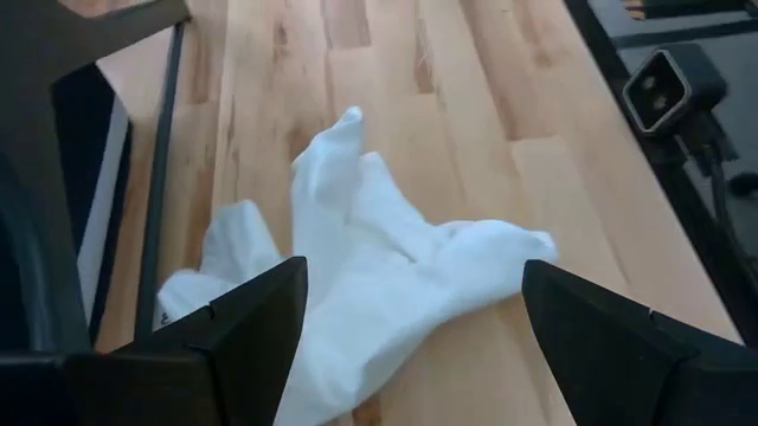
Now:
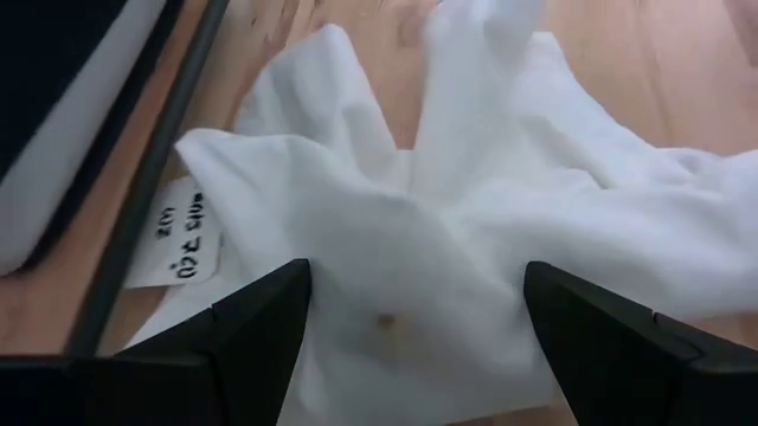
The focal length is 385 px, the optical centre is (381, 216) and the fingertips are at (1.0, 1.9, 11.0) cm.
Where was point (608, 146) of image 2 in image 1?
[409, 233]
